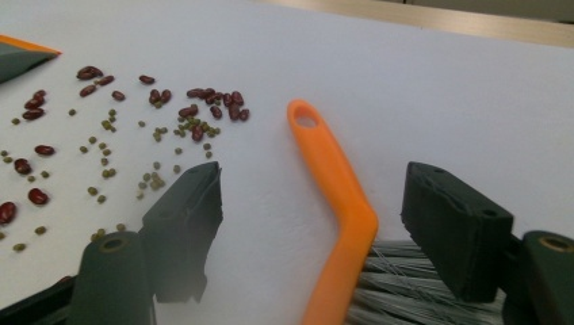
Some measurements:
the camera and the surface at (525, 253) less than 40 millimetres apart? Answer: Nope
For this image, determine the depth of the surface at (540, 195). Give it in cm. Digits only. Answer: 16.9
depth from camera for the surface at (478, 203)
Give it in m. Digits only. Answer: 0.071
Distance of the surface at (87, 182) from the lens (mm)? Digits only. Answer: 194
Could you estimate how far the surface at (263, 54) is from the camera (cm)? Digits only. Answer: 28.4
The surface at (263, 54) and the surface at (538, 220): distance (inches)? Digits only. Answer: 9.6
